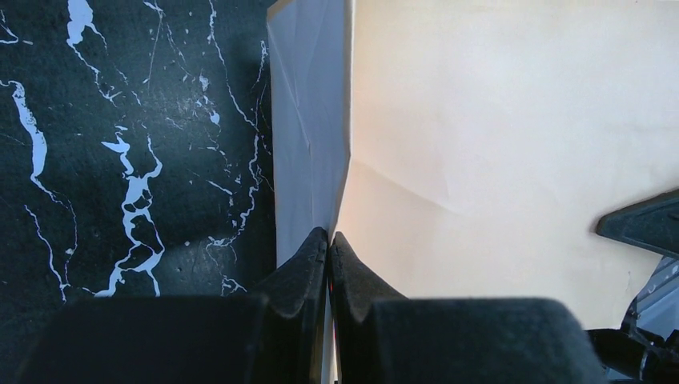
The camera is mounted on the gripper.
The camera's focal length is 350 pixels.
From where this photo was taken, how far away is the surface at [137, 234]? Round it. Close to 21 centimeters.
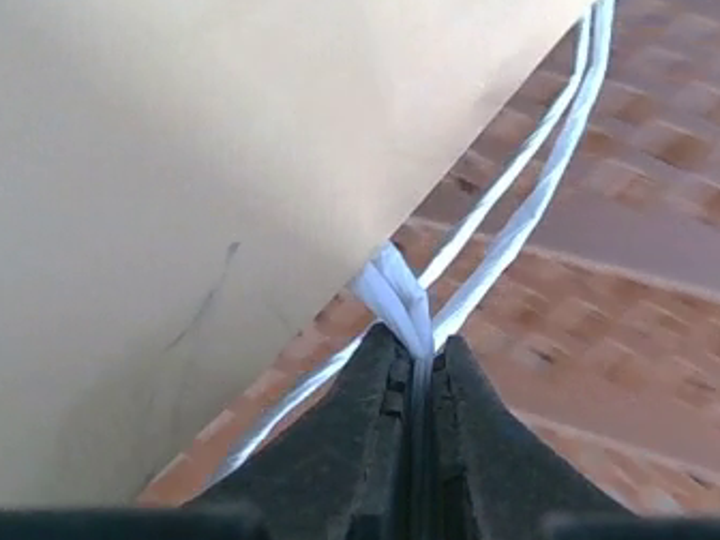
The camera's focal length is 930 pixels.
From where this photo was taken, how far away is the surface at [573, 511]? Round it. Close to 8 centimeters.
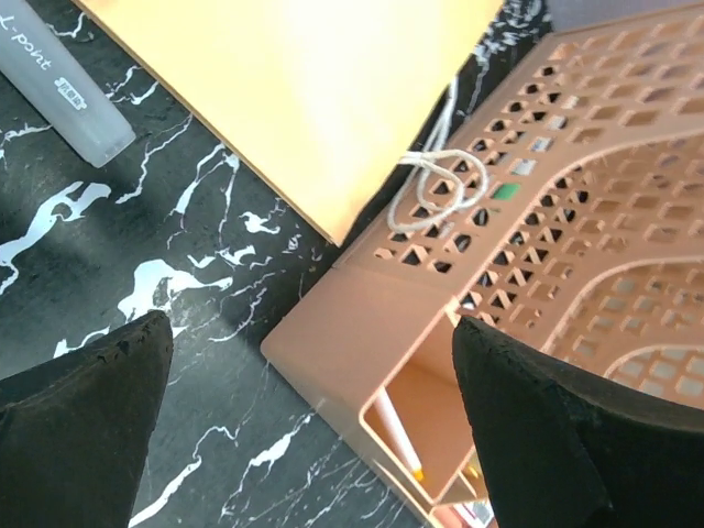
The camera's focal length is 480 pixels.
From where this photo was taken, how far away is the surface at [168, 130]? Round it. Close to 21 centimeters.
